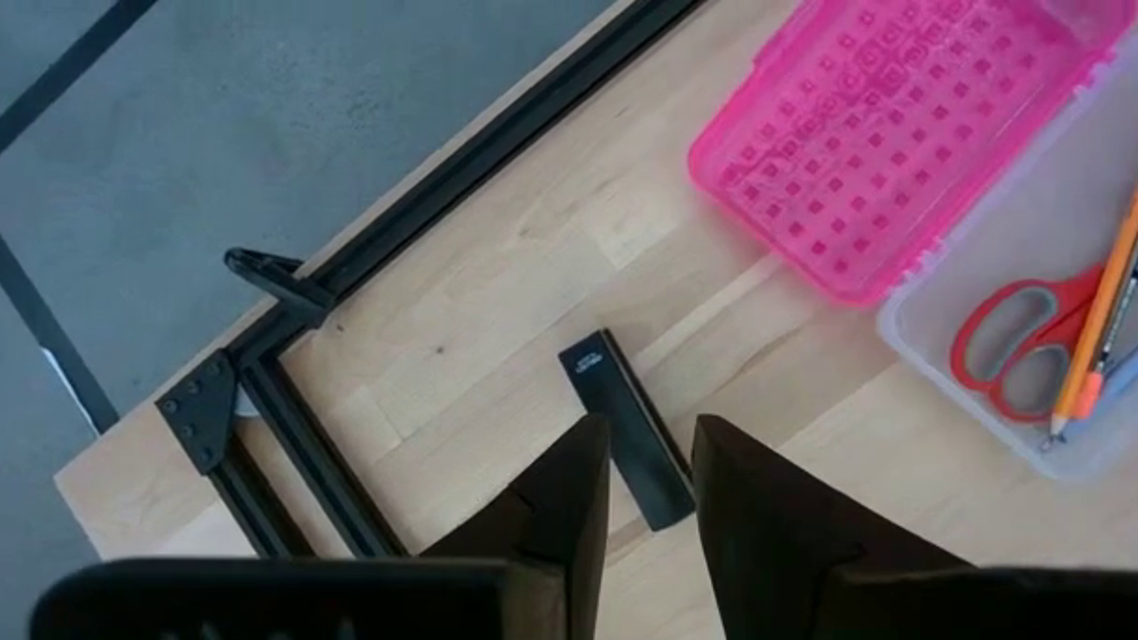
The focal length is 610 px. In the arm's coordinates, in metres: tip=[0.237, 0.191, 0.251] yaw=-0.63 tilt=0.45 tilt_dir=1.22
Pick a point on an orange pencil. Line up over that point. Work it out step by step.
Orange pencil: at (1116, 264)
Going straight down, the gripper lands at: (673, 407)
Gap right in the image ≈ 0.242 m
Gap up in the image ≈ 0.077 m
Image right, in the arm's axes = (cos(yaw), sin(yaw)) = (cos(-0.63), sin(-0.63)) = (0.808, -0.589)
Image up, in the arm's axes = (-sin(yaw), cos(yaw)) = (0.589, 0.808)
Move = gap right · image right + gap up · image up = 0.242 · (0.808, -0.589) + 0.077 · (0.589, 0.808) = (0.241, -0.080) m
Target = tip + move = (0.237, 0.191) + (0.241, -0.080) = (0.478, 0.111) m
Length of the move = √(0.241² + (-0.080)²) = 0.254 m
Lined up before moving (within 0.02 m)? 0.254 ≥ 0.02, so no
